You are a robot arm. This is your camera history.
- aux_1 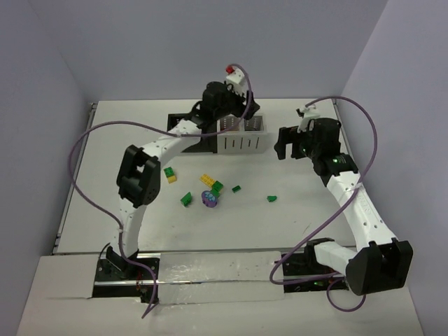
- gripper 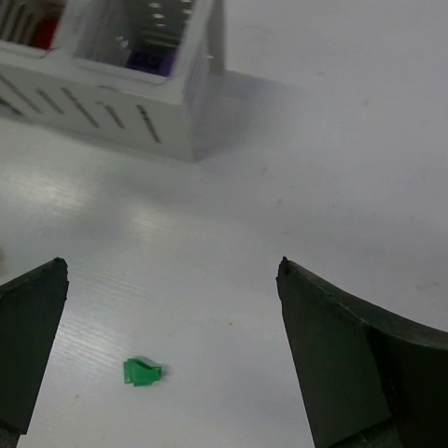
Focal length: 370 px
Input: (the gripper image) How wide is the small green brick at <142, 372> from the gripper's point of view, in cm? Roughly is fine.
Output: Approximately 2 centimeters
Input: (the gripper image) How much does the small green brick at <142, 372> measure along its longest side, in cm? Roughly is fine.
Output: Approximately 4 centimeters
